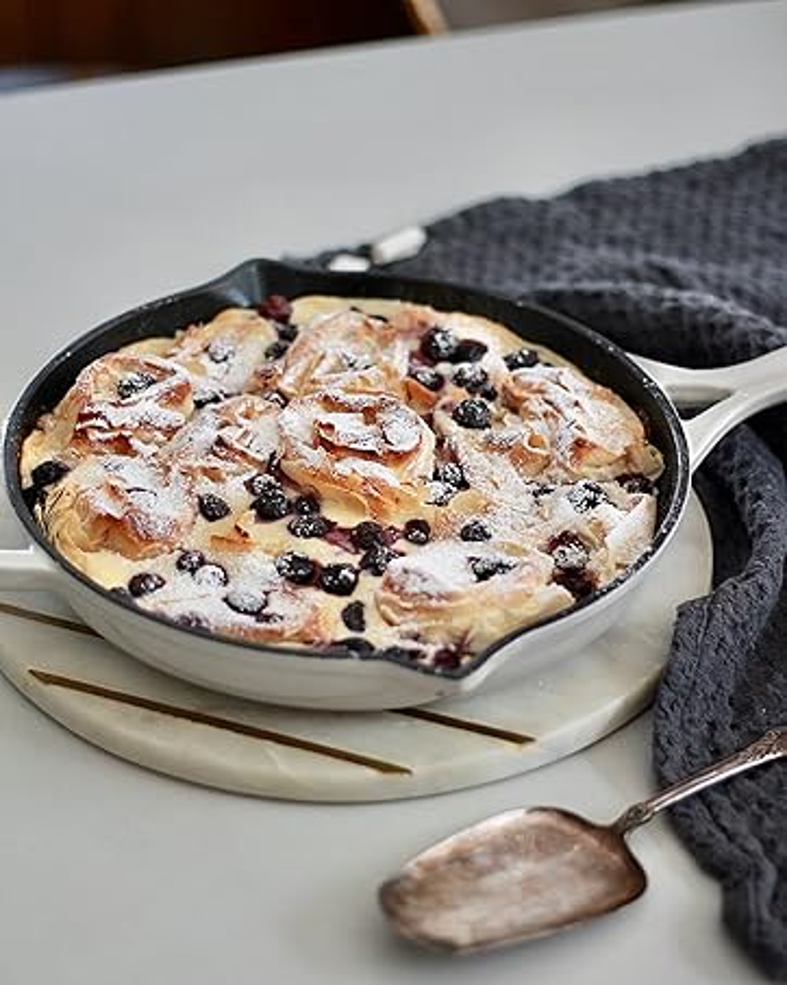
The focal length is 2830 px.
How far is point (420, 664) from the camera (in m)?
0.962
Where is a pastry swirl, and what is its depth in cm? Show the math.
Pixel: (357, 451)
Edges: (281, 420), (429, 477)
Span in the image = √((429 - 281)² + (477 - 420)²) = 159 px
Physical span ≈ 6.0 cm
Depth = focal length × physical span / span in the image = 2830 × 6.0 / 159 = 106.8 cm
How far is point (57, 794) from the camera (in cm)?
100.3
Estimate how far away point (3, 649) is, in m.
1.045
